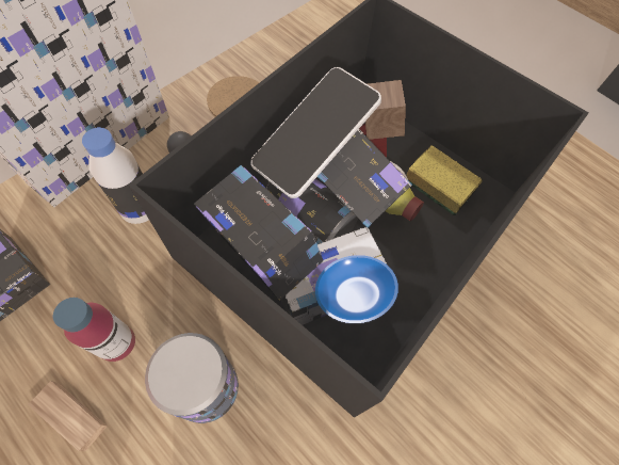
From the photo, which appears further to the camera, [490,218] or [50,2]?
[490,218]

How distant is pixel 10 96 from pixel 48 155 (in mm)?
92

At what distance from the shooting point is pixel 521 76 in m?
0.509

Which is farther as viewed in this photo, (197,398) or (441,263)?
(441,263)

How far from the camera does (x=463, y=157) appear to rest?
65.7 centimetres

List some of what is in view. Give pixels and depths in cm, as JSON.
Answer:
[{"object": "box", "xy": [261, 231], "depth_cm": 42.3}, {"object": "can", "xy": [192, 379], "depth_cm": 39.9}, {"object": "sponge", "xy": [443, 179], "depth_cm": 60.3}, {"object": "block", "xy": [67, 416], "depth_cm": 46.6}]

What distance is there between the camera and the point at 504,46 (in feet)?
7.113

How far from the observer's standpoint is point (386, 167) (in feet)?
1.619

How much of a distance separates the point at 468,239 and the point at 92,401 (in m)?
0.505

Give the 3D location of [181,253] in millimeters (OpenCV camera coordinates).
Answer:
(-142, 23, 492)

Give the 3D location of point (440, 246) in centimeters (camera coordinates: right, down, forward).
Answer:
(17.8, 2.0, 59.0)

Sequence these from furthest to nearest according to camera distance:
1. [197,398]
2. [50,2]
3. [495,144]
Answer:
1. [495,144]
2. [50,2]
3. [197,398]

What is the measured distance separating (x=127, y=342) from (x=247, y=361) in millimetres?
137

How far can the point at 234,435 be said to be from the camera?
0.478m

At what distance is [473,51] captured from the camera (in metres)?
0.528

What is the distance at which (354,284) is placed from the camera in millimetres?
474

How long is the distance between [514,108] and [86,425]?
61.1cm

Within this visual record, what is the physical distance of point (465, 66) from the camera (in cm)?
55.0
